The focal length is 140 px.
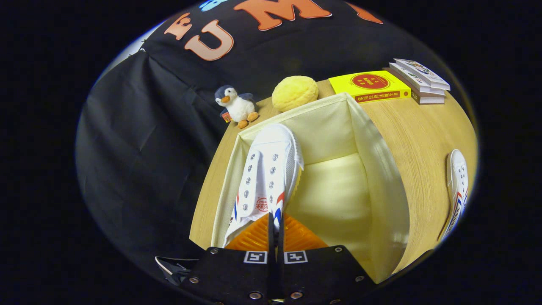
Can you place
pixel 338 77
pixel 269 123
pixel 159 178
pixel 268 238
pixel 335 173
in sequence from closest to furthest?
pixel 268 238, pixel 269 123, pixel 335 173, pixel 338 77, pixel 159 178

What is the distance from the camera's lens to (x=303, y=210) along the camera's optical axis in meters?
0.26

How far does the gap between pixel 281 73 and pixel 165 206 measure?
3.718ft

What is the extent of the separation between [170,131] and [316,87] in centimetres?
88.8

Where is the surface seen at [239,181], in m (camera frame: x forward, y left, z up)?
(0.197, 0.054, -0.040)

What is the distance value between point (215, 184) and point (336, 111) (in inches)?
19.20

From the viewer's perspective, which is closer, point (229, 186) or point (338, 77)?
point (229, 186)

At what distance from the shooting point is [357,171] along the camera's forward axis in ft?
0.79

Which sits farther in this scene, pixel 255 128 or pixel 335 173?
pixel 335 173

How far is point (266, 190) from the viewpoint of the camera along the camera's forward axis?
5.83 inches

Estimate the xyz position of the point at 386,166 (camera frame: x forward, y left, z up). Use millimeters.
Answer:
(100, -103, -9)

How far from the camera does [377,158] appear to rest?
0.12 m

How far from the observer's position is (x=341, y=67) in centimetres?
47.7

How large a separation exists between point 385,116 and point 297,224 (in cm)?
36.9

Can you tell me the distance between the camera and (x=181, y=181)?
74.6cm

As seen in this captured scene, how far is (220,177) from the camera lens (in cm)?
49.5

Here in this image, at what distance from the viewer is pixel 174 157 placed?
73.0 centimetres
